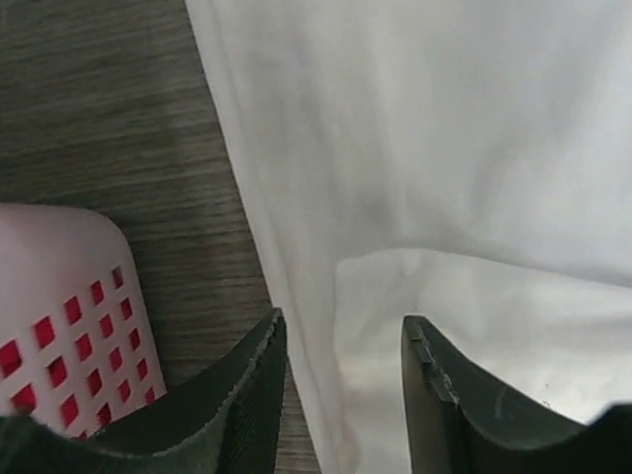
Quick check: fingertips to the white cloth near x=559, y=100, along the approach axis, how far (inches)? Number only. 1.7
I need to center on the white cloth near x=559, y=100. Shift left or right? right
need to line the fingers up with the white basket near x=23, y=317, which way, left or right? left
